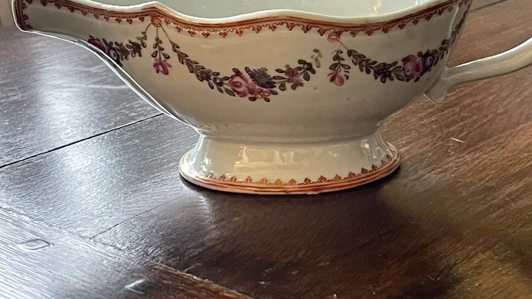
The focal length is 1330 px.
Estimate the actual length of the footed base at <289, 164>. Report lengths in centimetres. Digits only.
8.5
